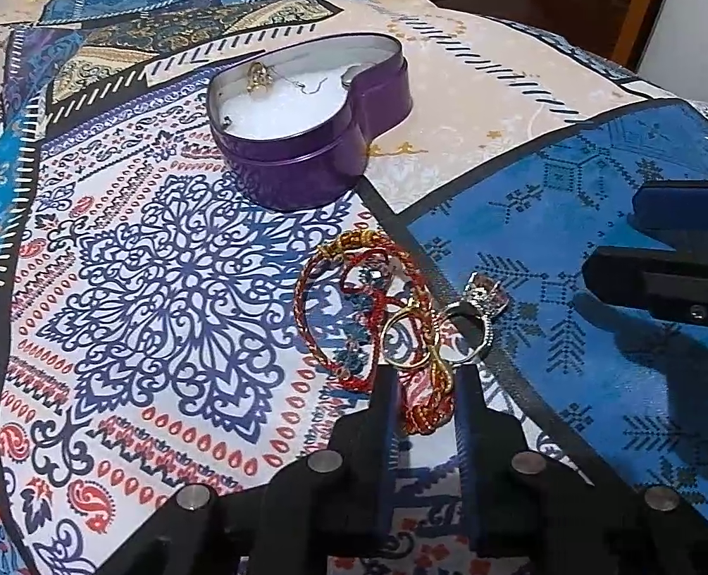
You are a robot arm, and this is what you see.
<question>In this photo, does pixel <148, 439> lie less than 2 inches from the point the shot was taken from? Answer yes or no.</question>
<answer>no</answer>
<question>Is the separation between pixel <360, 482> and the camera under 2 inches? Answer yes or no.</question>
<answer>no</answer>
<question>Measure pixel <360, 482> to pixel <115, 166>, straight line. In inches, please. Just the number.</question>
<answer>9</answer>
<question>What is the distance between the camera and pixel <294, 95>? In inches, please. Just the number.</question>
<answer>8</answer>
